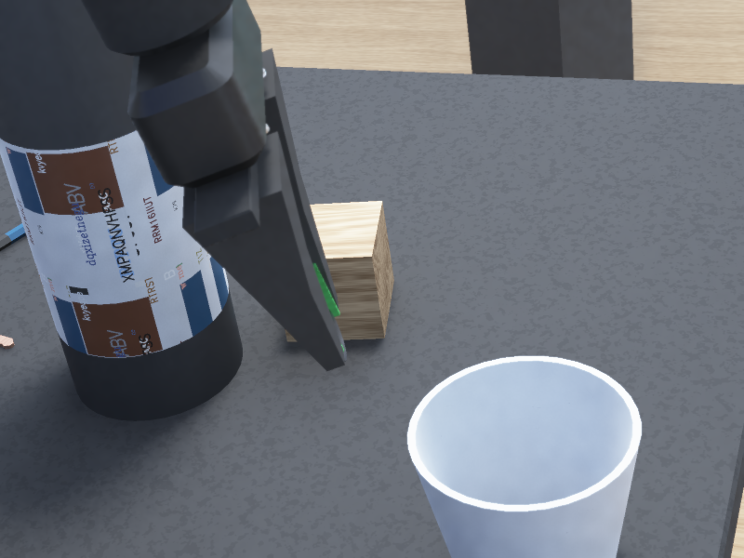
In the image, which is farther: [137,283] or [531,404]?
[137,283]

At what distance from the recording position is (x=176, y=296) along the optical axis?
2.231 ft

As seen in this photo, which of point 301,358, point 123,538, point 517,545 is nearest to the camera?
point 517,545

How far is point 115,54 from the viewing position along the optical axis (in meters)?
0.609

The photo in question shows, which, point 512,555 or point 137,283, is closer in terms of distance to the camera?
point 512,555

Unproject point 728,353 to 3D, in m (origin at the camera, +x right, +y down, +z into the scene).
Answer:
(0.172, 0.036, 0.696)

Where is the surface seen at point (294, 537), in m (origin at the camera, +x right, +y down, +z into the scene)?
(-0.034, 0.113, 0.632)

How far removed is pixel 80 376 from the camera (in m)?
0.713

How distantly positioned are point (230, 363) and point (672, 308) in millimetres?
225

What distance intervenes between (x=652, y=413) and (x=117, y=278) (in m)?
0.255

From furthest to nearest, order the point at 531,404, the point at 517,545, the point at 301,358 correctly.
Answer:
1. the point at 301,358
2. the point at 531,404
3. the point at 517,545

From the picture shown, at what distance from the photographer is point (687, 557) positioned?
1.946 ft

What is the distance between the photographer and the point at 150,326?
2.235 ft

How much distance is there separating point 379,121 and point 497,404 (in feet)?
1.218

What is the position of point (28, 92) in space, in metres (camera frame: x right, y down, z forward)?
(-0.145, -0.079, 0.610)

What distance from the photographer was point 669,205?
80.7cm

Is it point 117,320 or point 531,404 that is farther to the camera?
point 117,320

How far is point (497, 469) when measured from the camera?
1.996ft

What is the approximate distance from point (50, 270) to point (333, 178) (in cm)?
25.0

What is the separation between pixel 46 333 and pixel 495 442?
0.295 m

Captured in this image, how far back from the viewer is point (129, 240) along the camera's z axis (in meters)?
0.654

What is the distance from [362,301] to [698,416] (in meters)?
0.177

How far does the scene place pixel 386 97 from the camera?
3.141 ft
